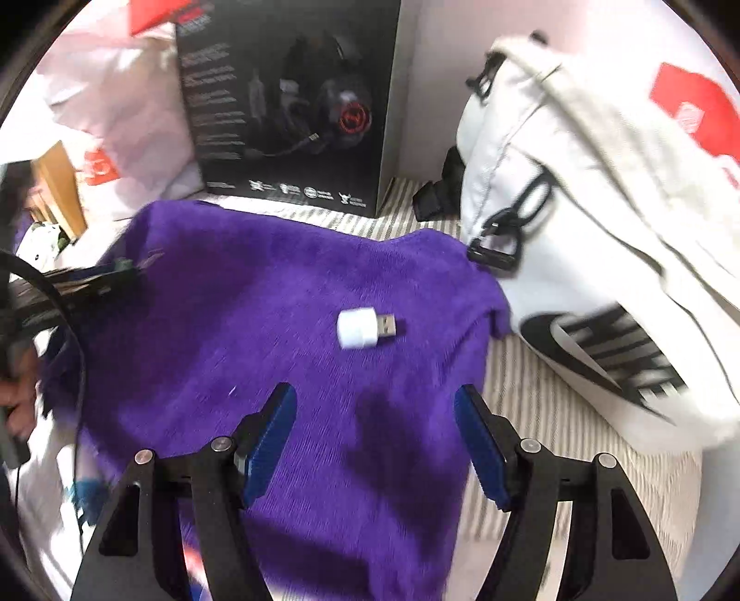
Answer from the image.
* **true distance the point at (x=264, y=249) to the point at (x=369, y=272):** 9 cm
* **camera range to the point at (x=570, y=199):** 11 cm
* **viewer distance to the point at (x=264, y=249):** 21 cm
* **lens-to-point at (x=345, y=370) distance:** 17 cm
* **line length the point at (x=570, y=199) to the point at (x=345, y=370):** 16 cm
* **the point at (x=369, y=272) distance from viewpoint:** 20 cm
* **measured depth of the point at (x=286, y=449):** 14 cm
